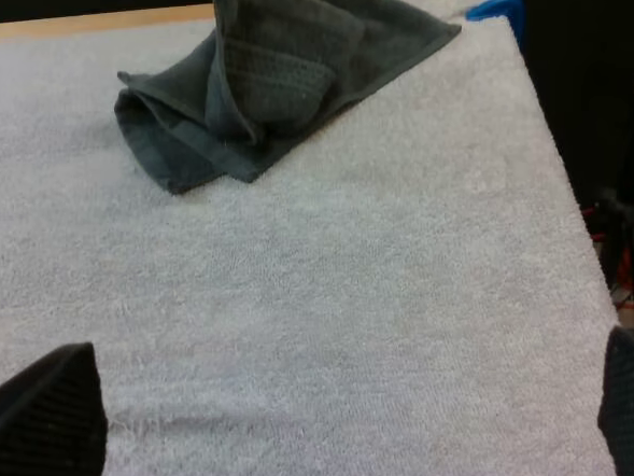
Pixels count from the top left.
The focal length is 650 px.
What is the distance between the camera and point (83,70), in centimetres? 62.3 cm
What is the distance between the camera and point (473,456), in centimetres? 33.2 cm
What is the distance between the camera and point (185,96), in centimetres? 53.8 cm
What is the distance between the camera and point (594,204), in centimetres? 103.0 cm
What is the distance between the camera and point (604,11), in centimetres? 86.5 cm
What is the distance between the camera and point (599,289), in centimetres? 39.8 cm
